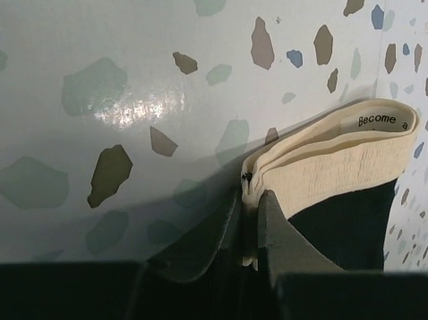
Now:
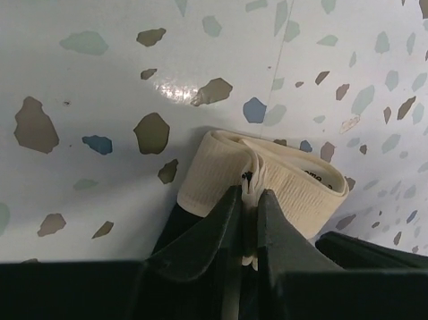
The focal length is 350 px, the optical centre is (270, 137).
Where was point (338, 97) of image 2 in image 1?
[422, 0]
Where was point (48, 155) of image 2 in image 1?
[268, 71]
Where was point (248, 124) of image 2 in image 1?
[374, 31]
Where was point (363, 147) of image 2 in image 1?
out of view
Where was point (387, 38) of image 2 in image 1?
out of view
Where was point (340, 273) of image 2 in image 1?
on the gripper
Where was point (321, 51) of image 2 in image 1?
out of view
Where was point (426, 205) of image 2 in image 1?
out of view
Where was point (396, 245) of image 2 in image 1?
out of view
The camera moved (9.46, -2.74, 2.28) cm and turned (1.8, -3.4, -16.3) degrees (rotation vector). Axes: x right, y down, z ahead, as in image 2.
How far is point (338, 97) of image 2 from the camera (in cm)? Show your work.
In image 1: (422, 0)
Lens distortion: small
With the camera's turn undone = (422, 0) rotated by (-1.8, 3.4, 16.3) degrees = (477, 60)
Disparity in x = 477 - 338 = 139 px
Pixels from centre = 477 - 270 = 207 px
Depth = (focal length * move right - pixels from centre * move ahead) / disparity = (350 * 9.46 - 207 * 2.28) / 139 = (3311 - 471.96) / 139 = 2839.04 / 139 = 20.4 cm
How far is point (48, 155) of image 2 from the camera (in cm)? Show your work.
In image 1: (268, 71)
Lens distortion: small
With the camera's turn undone = (268, 71) rotated by (-1.8, 3.4, 16.3) degrees = (305, 87)
Disparity in x = 305 - 48 = 257 px
Pixels from centre = 305 - 270 = 35 px
Depth = (focal length * move right - pixels from centre * move ahead) / disparity = (350 * 9.46 - 35 * 2.28) / 257 = (3311 - 79.8) / 257 = 3231.2 / 257 = 12.6 cm
